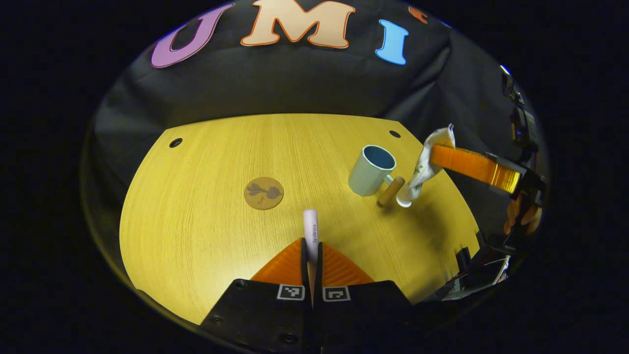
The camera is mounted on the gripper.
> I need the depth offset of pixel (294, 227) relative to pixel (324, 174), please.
Roughly -3.7 in
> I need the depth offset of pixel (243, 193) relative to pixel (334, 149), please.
Roughly -5.5 in
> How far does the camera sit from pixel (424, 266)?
Roughly 9.0 in
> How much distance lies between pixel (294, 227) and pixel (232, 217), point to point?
Roughly 4.6 in
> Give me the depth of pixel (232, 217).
Roughly 10.1 in
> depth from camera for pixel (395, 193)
Roughly 10.2 in
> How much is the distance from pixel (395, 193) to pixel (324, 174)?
Roughly 6.5 in
